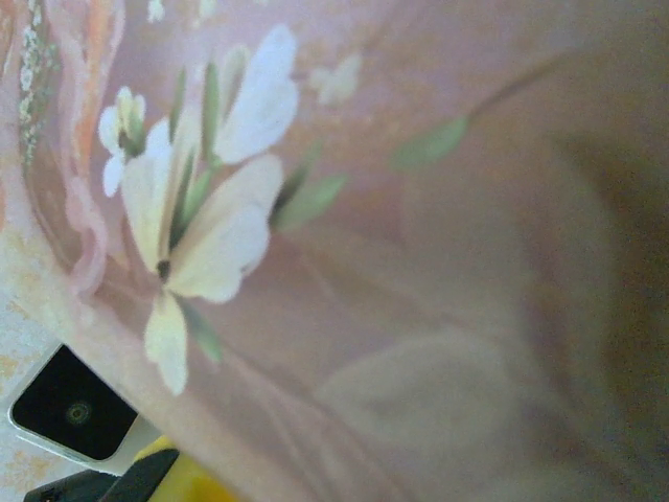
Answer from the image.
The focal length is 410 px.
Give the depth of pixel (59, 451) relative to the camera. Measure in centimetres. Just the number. 15
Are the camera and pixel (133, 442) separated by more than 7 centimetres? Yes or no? yes
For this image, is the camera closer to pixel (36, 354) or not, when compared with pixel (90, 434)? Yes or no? no
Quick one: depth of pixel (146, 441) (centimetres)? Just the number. 17
